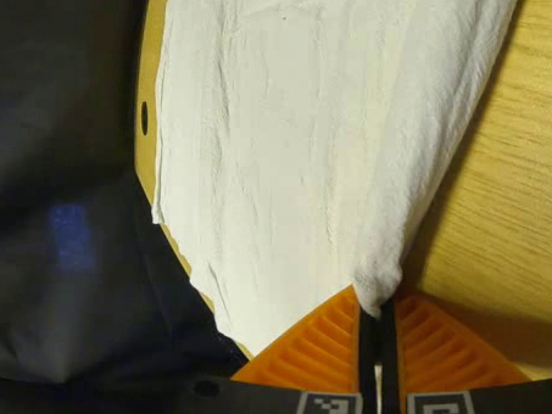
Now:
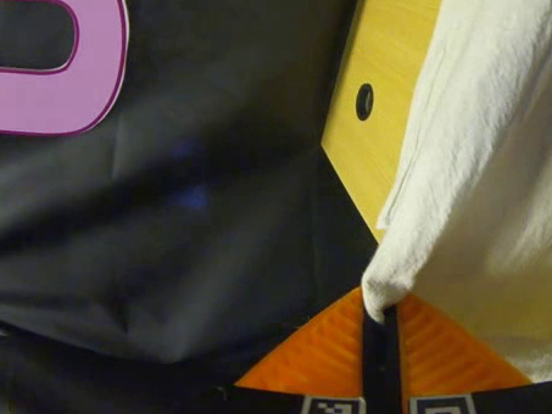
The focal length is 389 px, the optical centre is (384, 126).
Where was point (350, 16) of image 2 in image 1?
[130, 42]
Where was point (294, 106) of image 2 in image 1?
[95, 132]
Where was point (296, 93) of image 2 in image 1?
[95, 119]
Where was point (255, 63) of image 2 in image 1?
[54, 96]
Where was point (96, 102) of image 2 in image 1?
out of view
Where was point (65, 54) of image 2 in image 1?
out of view
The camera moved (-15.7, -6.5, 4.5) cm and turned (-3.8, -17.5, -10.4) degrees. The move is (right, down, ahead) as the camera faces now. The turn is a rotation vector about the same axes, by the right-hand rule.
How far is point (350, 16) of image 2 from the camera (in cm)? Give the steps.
In image 1: (130, 42)
Lens distortion: too large to triangulate
Estimated depth ≈ 58.7 cm
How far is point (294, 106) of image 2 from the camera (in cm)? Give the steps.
In image 1: (95, 132)
Lens distortion: too large to triangulate
Estimated depth ≈ 61.0 cm
